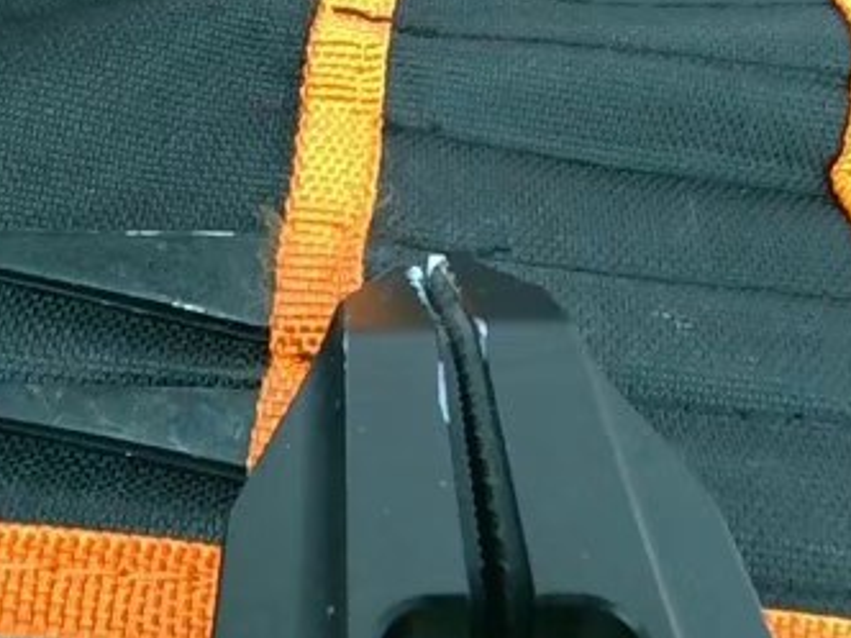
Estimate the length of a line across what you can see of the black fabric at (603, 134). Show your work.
Real span ≈ 5.6 cm
Edge pixels: (386, 169), (847, 96)
Apparent span = √((847 - 386)² + (169 - 96)²) = 467 px
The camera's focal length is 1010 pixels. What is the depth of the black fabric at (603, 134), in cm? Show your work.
Depth = focal length · real span / apparent span = 1010 · 5.6 / 467 = 12.1 cm
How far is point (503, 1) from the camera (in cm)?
12.8
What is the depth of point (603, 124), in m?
0.116
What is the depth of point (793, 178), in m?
0.115
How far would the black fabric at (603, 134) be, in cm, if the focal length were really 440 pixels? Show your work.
Depth = focal length · real span / apparent span = 440 · 5.6 / 467 = 5.3 cm
